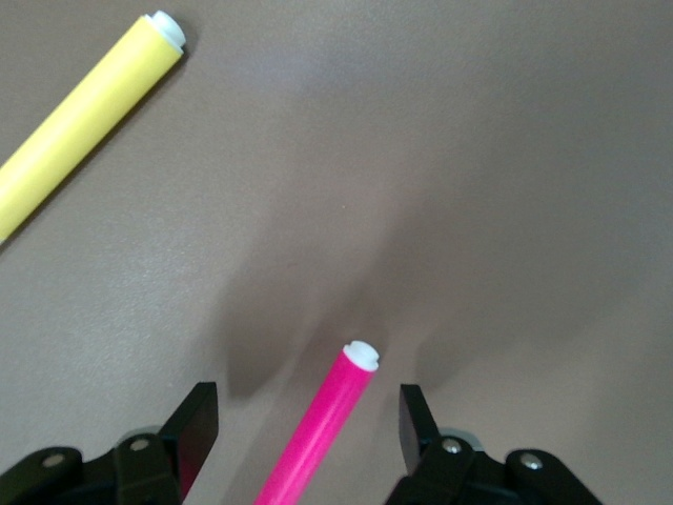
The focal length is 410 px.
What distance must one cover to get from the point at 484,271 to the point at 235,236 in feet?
0.315

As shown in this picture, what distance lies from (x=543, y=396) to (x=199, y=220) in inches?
6.06

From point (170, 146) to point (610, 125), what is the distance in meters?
0.163

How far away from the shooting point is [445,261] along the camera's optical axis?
0.156 m

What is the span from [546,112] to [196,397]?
16.2 centimetres

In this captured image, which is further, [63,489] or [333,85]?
[333,85]

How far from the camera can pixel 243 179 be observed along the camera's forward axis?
149 mm

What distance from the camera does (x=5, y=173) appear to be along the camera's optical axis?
135 mm

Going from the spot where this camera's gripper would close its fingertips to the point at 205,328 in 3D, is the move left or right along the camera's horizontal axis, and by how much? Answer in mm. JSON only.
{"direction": "left", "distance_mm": 41}

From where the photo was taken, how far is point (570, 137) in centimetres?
15.1

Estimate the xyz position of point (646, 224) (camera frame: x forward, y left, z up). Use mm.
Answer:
(157, -120, 11)

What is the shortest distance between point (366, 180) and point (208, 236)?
0.062m

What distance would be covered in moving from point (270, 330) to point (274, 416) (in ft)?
0.118

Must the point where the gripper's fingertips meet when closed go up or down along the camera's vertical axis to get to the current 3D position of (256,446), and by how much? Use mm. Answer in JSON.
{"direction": "down", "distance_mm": 19}

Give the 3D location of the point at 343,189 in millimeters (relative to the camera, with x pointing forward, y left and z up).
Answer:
(151, -2, 24)

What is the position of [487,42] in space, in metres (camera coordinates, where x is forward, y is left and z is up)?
(0.145, -0.053, 0.076)

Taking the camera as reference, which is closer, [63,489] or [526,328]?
[63,489]

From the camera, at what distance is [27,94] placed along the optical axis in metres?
0.142

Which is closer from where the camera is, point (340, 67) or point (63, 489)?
point (63, 489)

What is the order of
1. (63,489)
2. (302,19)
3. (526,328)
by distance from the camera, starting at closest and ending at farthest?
1. (63,489)
2. (302,19)
3. (526,328)

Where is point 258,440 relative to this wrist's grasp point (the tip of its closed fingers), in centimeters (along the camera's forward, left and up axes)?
(0.1, 2.2, -1.6)

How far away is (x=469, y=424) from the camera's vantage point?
0.167 meters

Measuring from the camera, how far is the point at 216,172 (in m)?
0.148

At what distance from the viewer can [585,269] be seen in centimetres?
15.9

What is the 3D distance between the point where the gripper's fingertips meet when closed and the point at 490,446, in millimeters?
77

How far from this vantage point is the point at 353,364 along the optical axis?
152mm

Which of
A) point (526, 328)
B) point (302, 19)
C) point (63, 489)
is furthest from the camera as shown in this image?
point (526, 328)
